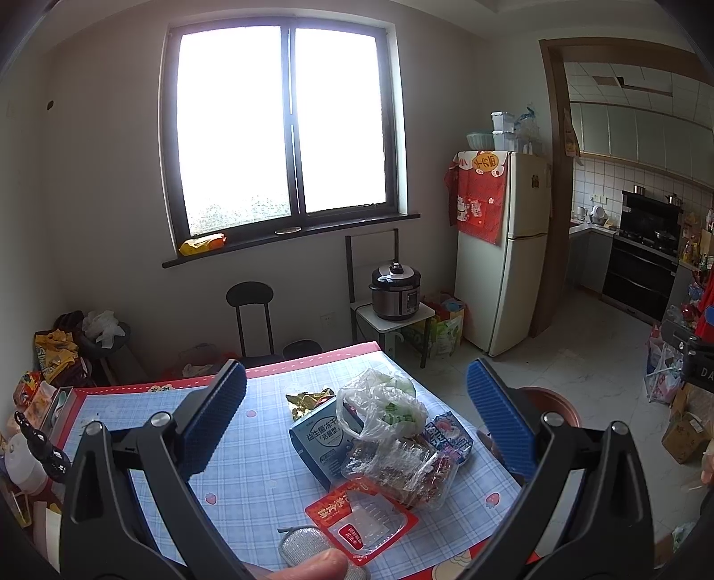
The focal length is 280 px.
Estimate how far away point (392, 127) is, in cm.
162.3
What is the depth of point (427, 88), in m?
1.49
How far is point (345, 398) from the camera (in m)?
0.48
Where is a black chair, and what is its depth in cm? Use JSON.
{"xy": [251, 294], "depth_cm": 126.8}
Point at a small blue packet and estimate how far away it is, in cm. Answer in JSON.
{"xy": [448, 432], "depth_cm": 46.2}
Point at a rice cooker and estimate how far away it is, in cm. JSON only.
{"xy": [395, 290], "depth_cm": 142.3}
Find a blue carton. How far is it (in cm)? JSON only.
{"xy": [319, 439], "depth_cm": 45.4}
